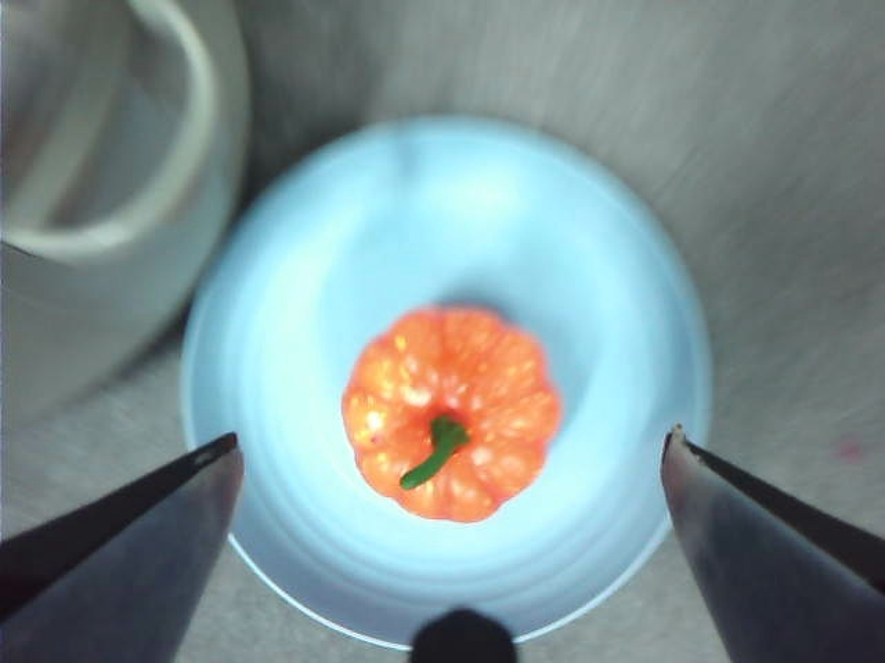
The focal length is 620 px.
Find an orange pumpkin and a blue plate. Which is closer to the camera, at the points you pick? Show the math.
Orange pumpkin: at (452, 412), depth ~ 20.7 cm
Blue plate: at (317, 247), depth ~ 26.5 cm
Comparison: 20.7 < 26.5
Closer: orange pumpkin
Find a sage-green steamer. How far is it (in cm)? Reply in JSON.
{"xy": [85, 165], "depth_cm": 15.8}
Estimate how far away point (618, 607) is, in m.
0.25
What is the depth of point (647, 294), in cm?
25.4
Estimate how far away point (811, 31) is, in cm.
27.3
